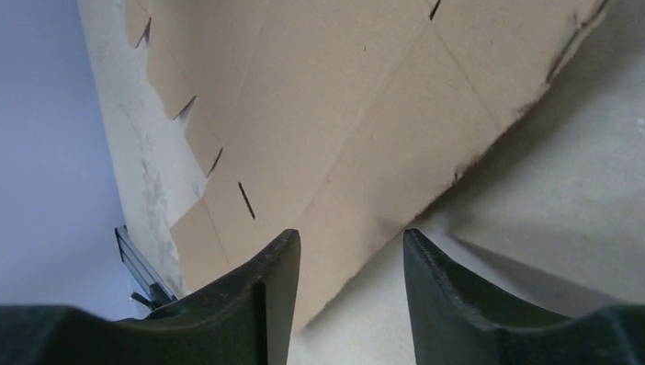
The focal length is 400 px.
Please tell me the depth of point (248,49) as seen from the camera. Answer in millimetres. Roughly 236 mm
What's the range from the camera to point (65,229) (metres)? Roughly 0.663 m
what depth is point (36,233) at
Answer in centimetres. Roughly 64.1 cm
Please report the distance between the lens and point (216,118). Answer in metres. Roughly 0.292 m
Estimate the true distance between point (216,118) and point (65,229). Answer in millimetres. Roughly 514 mm
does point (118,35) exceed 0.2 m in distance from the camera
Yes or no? Yes
